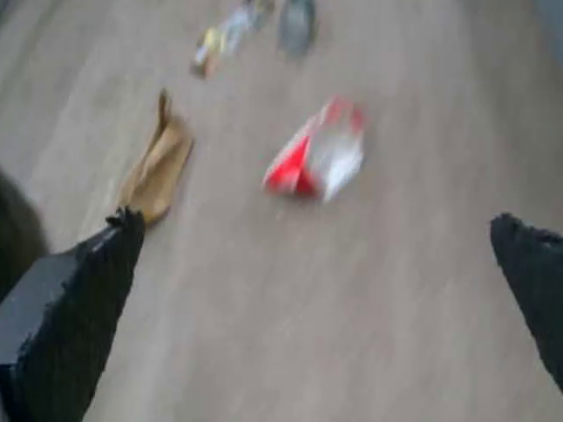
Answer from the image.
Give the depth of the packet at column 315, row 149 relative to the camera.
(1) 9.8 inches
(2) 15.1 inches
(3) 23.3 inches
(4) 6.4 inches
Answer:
(3)
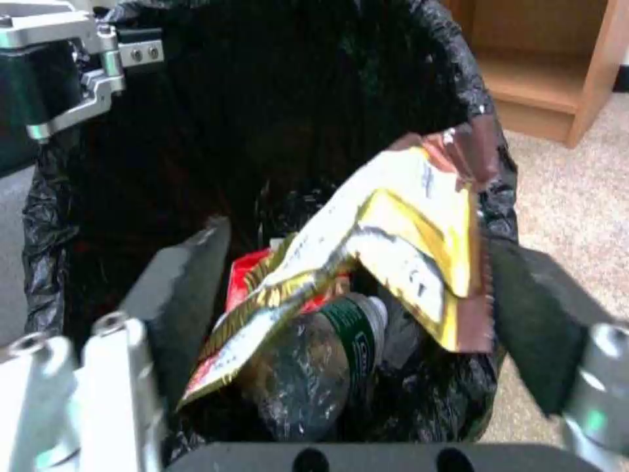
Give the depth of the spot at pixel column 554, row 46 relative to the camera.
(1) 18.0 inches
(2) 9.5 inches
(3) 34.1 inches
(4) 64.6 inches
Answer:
(3)
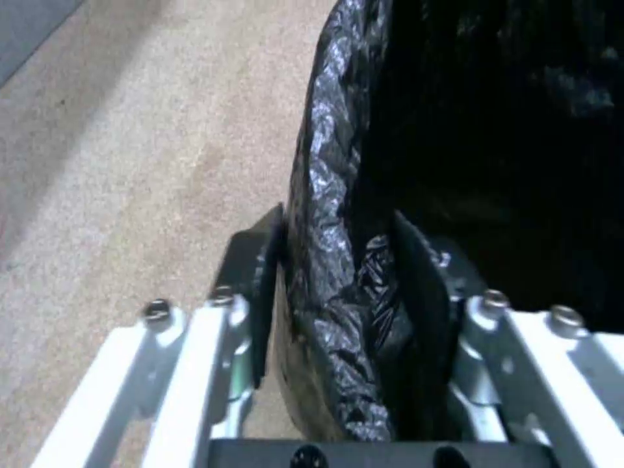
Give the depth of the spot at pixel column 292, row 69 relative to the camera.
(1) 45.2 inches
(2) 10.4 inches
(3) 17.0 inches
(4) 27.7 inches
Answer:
(3)
